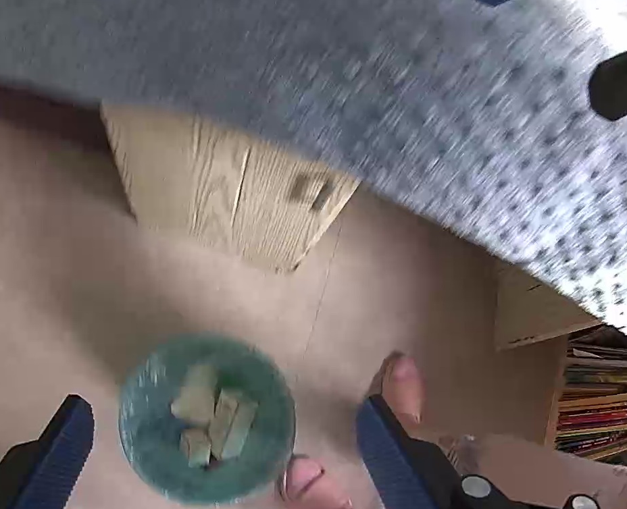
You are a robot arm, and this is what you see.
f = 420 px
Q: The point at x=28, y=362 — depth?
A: 25.8 in
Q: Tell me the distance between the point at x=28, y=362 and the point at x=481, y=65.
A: 33.6 in
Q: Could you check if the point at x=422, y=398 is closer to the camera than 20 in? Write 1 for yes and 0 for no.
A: 0
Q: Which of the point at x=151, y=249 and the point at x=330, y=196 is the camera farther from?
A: The point at x=151, y=249
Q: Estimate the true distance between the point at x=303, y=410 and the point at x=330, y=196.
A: 18.0 in
